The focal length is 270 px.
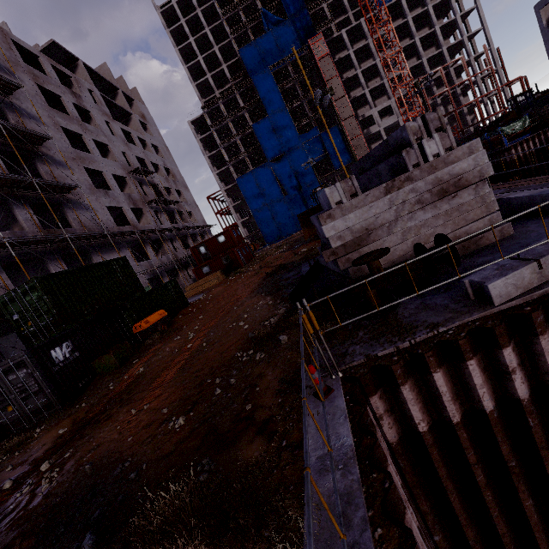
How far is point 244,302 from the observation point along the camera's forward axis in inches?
522

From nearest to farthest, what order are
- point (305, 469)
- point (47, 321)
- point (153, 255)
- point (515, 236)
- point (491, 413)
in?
point (305, 469) < point (491, 413) < point (515, 236) < point (47, 321) < point (153, 255)

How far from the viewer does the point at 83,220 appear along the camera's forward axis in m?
23.0

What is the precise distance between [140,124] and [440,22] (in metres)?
63.2

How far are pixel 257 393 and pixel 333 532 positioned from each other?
2.81 m

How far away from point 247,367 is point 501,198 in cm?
857

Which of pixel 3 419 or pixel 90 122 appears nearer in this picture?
pixel 3 419

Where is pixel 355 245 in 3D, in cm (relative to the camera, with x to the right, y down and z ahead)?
(206, -73, 696)

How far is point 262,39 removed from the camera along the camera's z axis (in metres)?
57.7

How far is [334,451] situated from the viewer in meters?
3.14

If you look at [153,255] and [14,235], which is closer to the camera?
[14,235]

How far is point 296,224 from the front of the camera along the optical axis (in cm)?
6075

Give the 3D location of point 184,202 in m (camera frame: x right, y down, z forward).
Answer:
(-15.48, -12.52, 47.41)

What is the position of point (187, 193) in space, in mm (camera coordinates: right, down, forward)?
(-16048, -14941, 50594)

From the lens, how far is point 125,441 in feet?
18.9

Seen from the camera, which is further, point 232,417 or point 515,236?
point 515,236

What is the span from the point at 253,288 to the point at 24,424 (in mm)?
10925

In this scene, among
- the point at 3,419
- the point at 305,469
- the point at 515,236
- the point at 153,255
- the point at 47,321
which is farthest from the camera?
the point at 153,255

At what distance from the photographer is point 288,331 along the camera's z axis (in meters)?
7.02

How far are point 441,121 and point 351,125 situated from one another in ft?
186

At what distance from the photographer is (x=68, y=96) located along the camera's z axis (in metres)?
28.6

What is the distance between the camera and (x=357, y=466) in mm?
2854

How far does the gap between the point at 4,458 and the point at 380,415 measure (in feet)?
35.5
